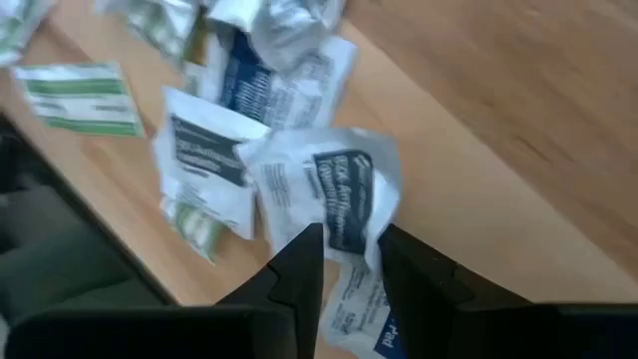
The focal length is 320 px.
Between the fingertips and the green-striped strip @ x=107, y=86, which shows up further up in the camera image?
the green-striped strip @ x=107, y=86
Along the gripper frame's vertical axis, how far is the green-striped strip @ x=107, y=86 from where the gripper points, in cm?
up by 4
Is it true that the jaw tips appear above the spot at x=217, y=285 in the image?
yes
